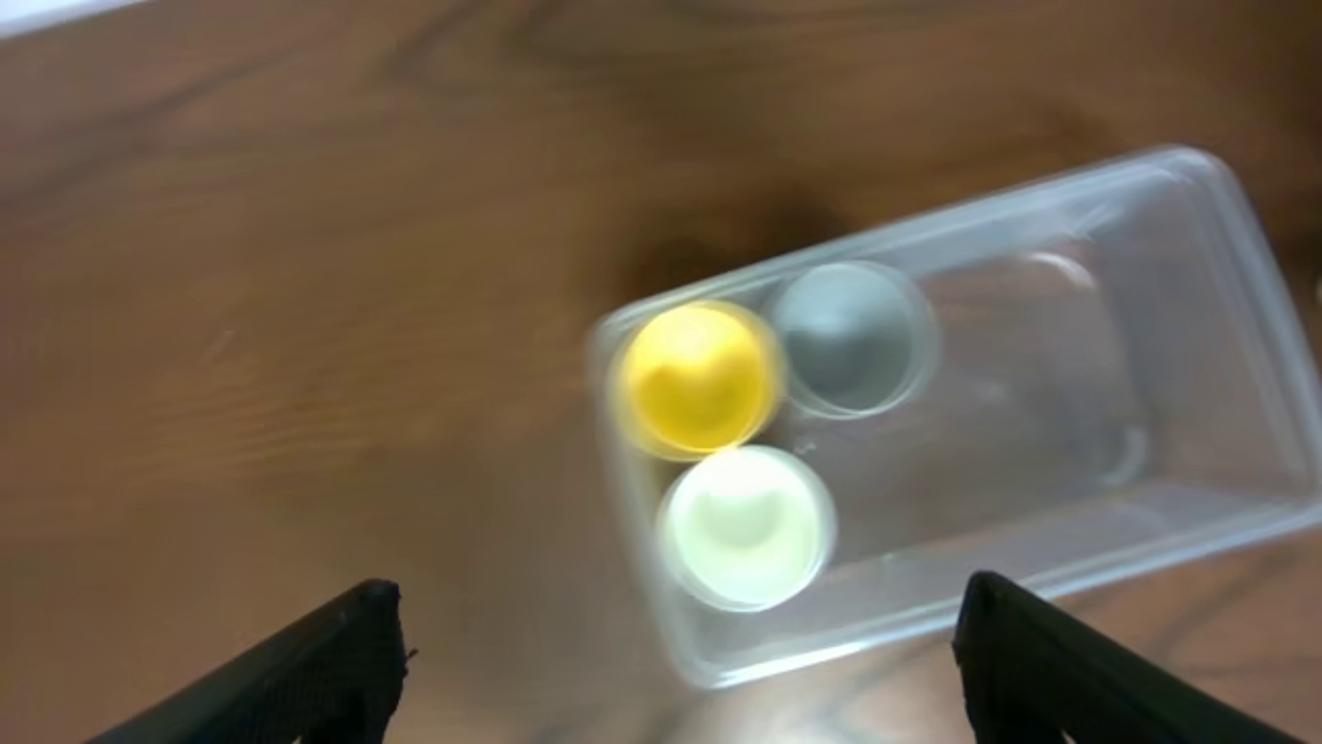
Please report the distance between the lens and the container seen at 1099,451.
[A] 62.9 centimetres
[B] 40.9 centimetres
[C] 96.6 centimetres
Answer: B
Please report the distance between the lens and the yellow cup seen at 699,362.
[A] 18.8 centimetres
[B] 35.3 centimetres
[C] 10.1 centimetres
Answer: B
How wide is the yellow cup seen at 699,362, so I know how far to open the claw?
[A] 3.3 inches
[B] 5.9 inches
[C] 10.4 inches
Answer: A
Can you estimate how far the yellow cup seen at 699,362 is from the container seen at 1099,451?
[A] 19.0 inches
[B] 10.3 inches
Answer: B
